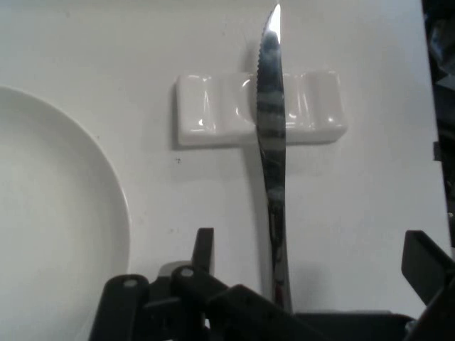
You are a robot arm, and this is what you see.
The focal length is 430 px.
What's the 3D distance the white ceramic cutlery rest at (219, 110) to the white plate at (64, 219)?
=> 11.2 cm
